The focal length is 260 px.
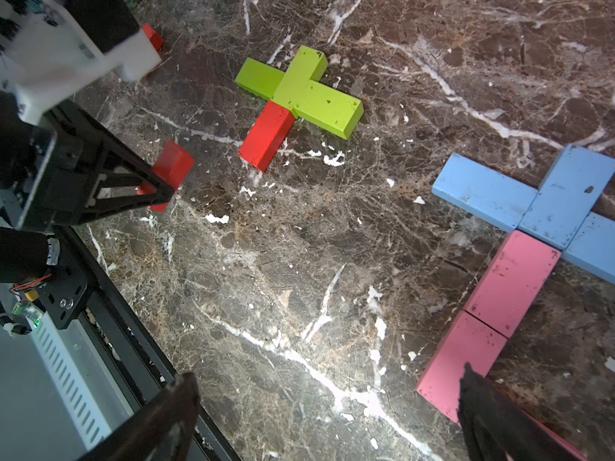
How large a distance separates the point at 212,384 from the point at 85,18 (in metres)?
0.269

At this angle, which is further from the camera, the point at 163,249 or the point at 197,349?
the point at 163,249

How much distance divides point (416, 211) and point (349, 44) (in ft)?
0.569

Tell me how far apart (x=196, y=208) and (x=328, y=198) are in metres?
0.154

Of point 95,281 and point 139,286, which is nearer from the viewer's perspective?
point 139,286

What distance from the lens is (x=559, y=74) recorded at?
0.180m

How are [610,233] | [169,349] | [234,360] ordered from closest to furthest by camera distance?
1. [610,233]
2. [234,360]
3. [169,349]

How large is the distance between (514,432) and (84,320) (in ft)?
1.402

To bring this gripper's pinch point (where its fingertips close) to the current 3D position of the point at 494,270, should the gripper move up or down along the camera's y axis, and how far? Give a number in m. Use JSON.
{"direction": "up", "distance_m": 0.028}

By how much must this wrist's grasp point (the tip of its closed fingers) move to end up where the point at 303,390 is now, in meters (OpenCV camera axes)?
(-0.010, 0.071, 0.119)

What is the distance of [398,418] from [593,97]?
25.5 cm

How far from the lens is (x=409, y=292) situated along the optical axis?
0.637 feet

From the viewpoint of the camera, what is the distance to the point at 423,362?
0.181 meters

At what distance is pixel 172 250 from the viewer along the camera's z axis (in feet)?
0.987

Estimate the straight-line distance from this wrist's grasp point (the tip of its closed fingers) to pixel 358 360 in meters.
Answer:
0.119

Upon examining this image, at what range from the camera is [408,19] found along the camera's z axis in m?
0.238

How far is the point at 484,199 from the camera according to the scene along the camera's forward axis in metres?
0.172

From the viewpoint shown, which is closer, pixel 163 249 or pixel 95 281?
pixel 163 249

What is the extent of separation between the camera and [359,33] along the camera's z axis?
257 mm

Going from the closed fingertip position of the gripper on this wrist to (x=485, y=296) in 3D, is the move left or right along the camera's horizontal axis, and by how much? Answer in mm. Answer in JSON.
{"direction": "right", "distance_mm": 110}

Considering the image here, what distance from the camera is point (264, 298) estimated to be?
243mm

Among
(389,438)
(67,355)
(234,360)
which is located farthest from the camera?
(67,355)

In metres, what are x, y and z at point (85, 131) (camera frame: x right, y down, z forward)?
(-0.144, -0.061, 0.182)

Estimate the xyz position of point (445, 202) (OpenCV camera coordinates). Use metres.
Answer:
(0.108, -0.020, 0.196)

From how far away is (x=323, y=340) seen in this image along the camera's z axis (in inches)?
8.41

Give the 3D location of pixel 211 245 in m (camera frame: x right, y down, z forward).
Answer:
(-0.099, 0.015, 0.280)

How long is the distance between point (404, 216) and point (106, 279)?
1.171 feet
